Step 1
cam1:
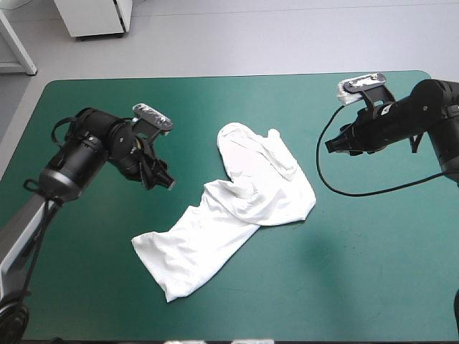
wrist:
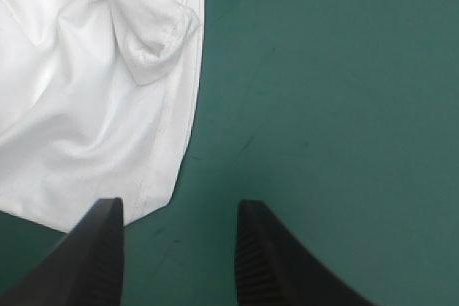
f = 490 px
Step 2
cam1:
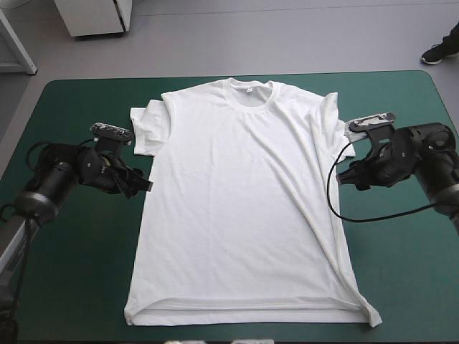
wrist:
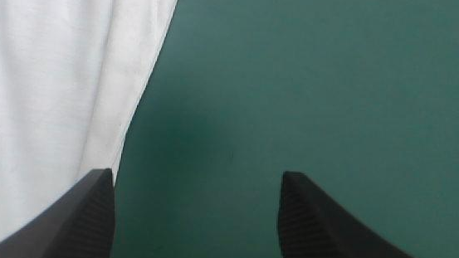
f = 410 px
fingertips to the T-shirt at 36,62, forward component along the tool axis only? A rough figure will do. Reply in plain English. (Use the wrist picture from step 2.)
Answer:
The approach-axis offset between the TCP and the T-shirt at 36,62 is 14 cm.
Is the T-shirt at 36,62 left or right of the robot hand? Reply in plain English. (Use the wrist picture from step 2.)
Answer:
The T-shirt at 36,62 lies to the gripper's left.
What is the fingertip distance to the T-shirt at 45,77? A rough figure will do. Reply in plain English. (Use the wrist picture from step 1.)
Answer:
The separation between the fingertips and the T-shirt at 45,77 measures 25 cm.
